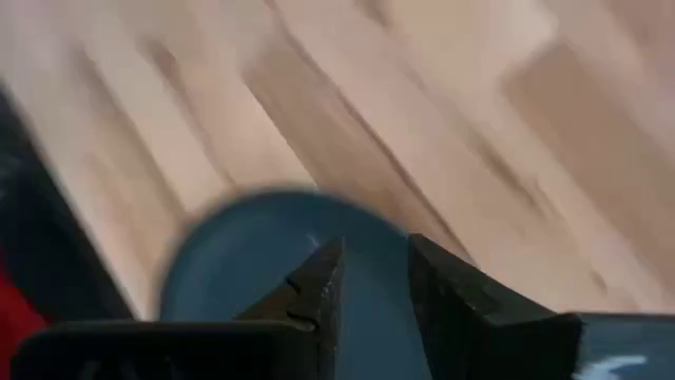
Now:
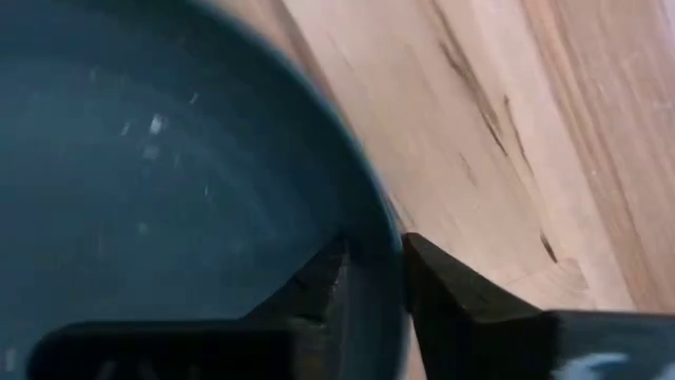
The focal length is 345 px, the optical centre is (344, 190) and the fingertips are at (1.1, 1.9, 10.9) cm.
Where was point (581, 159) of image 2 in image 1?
[604, 212]
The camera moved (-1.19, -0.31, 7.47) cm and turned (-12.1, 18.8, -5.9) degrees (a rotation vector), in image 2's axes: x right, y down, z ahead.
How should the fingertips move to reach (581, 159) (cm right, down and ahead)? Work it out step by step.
Same point in image 1: (604, 212)
Lens distortion: small
With the camera's turn undone = (604, 212) rotated by (12.1, -18.8, 5.9) degrees = (458, 158)
Parallax in x = 458 − 581 = -123 px
Pixels from centre = 458 − 344 = 114 px
Depth = (focal length × move right − pixels from centre × move ahead) ÷ parallax = (345 × (-1.19) − 114 × 7.47) ÷ (-123) = (-410.55 − 851.58) ÷ (-123) = -1262.13 ÷ (-123) = 10.3 cm
Right of the camera = (x − centre x) × depth ÷ focal length = (581 − 344) × 10.3 ÷ 345 = 7.1 cm
Down from the camera = (y − centre y) × depth ÷ focal length = (159 − 190) × 10.3 ÷ 345 = -0.9 cm
Offset = (right, down, depth) − fingertips = (7.1, -0.9, 10.3) − (1.1, 1.9, 10.9) = (6.0, -2.8, -0.6) cm
Between the fingers? no
